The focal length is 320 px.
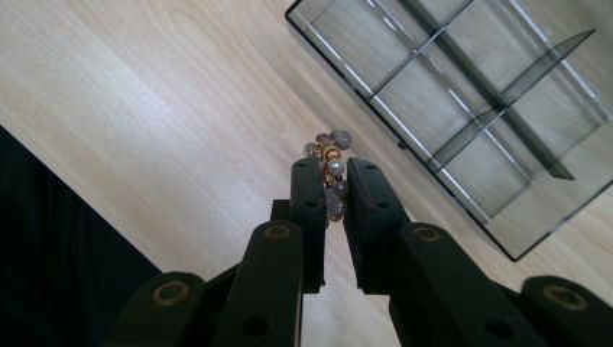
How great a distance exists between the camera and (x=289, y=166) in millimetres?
213

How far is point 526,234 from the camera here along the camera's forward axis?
0.214 metres

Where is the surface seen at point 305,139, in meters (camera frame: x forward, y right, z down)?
(0.210, 0.000, -0.022)

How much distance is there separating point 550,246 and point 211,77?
258 mm

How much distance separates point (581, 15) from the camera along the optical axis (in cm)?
19.4

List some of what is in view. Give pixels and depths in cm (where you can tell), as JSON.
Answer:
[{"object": "clear plastic organizer box", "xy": [463, 109]}, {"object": "bench", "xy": [166, 109], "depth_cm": 20.9}, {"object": "beaded bracelet", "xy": [330, 164]}]

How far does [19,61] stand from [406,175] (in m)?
0.269

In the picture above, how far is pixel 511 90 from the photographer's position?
0.201 metres

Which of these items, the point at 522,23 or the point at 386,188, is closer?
the point at 386,188

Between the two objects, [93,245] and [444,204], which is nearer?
[444,204]

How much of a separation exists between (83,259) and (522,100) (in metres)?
0.369

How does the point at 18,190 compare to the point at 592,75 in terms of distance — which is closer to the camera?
the point at 592,75

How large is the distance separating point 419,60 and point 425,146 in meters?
0.056

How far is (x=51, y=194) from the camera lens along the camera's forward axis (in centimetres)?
27.1

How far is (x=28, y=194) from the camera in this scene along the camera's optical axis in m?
0.269

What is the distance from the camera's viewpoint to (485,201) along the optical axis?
0.698 feet

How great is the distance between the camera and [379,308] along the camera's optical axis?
0.743ft

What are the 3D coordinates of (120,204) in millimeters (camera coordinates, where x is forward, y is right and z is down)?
(219, -130, 22)
